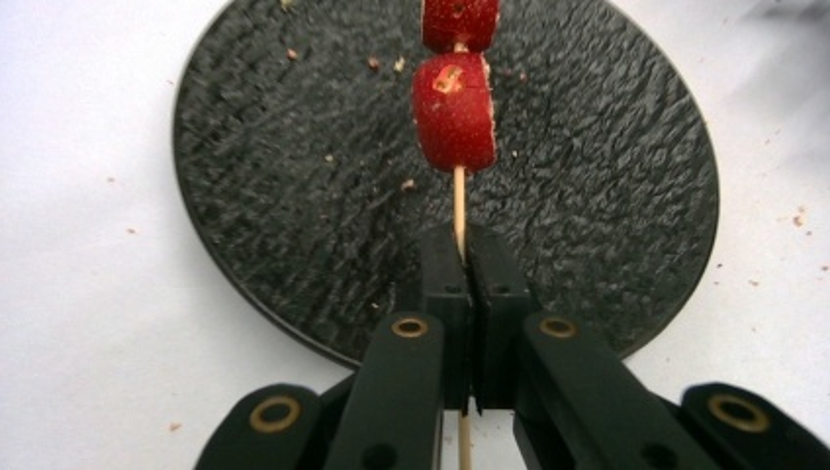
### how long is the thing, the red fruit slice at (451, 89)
2.5 centimeters or so.

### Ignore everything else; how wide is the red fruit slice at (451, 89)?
I'd estimate 1.7 centimeters.

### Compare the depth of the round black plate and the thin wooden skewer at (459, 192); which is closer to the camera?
That would be the thin wooden skewer.

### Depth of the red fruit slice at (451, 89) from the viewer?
I'd estimate 9.3 centimeters.

